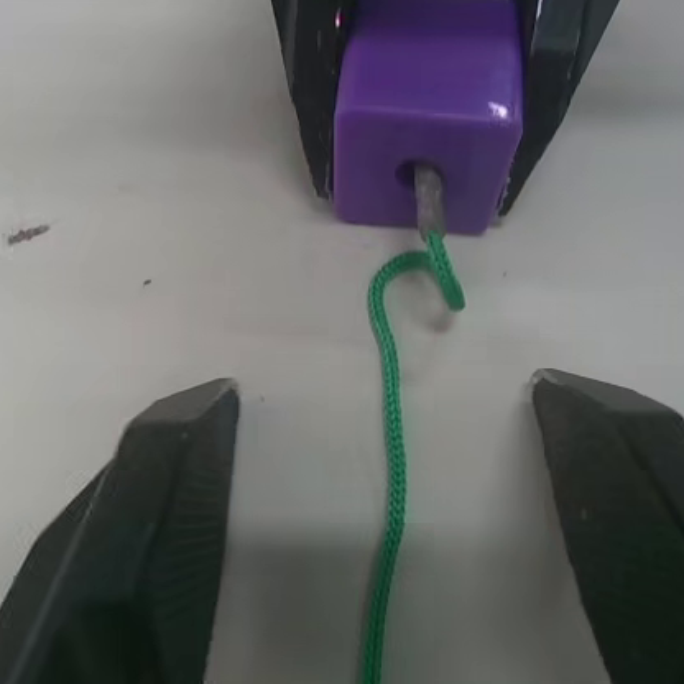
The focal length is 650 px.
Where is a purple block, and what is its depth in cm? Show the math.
Position in the image: (433, 60)
Edges: (338, 105), (521, 118)
Size in pixels = √((521 - 338)² + (118 - 105)²) = 183 px
Actual size ≈ 2.7 cm
Distance = focal length · actual size / size in pixels = 650 · 2.7 / 183 = 9.6 cm
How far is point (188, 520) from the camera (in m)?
0.068
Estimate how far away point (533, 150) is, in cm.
10.8
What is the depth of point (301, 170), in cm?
12.5
